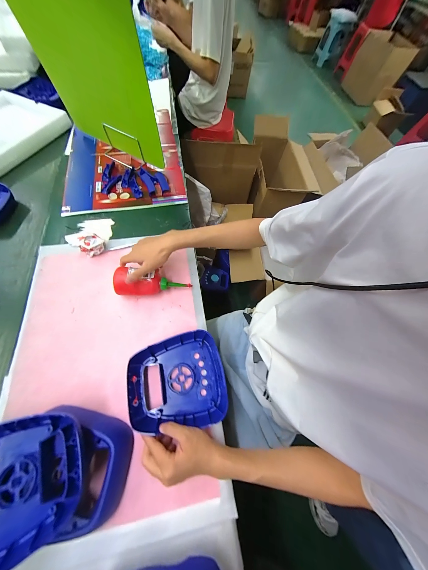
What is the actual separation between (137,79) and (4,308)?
0.640 meters

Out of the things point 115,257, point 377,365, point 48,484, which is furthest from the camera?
point 115,257

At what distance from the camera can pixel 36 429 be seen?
0.306 metres

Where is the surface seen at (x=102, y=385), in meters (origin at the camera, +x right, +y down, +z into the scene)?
(-0.221, 0.199, 0.366)

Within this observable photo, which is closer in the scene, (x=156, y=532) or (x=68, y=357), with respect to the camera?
(x=156, y=532)

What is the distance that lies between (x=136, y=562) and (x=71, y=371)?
315 millimetres

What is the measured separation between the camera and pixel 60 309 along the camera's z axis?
429mm

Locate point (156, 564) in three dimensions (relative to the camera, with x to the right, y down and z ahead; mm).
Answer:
(-87, 422, 279)

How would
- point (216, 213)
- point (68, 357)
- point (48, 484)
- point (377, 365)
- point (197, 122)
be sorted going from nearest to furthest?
point (377, 365) < point (48, 484) < point (68, 357) < point (216, 213) < point (197, 122)

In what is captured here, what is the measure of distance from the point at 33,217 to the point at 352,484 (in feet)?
3.098

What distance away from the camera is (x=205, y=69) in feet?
3.114

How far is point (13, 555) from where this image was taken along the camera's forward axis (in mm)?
246

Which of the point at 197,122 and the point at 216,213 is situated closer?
the point at 216,213

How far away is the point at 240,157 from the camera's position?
1032 mm

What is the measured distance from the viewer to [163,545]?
0.291 meters

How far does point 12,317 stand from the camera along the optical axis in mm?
438

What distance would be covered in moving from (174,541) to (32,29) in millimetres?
1165

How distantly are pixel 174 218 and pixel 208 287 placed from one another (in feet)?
1.789

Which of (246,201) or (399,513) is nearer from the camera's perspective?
(399,513)

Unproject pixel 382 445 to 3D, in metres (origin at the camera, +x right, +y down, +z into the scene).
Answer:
(0.186, 0.176, 0.203)

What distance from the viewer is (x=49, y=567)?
0.280 metres

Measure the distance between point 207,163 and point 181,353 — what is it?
3.483 ft

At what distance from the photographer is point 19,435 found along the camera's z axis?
0.985 feet
